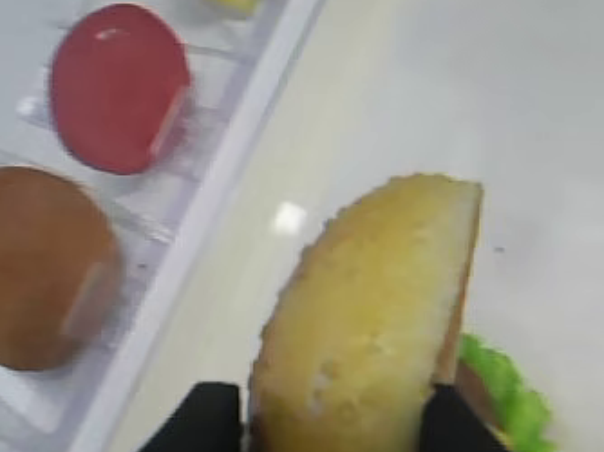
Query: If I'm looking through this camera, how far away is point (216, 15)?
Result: ~49.5 cm
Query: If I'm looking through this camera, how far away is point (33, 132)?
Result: ~56.3 cm
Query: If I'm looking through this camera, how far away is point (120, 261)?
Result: ~44.5 cm
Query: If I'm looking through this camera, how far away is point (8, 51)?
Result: ~62.0 cm
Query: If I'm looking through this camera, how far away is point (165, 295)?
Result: ~43.5 cm
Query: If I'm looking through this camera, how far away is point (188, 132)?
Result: ~47.1 cm
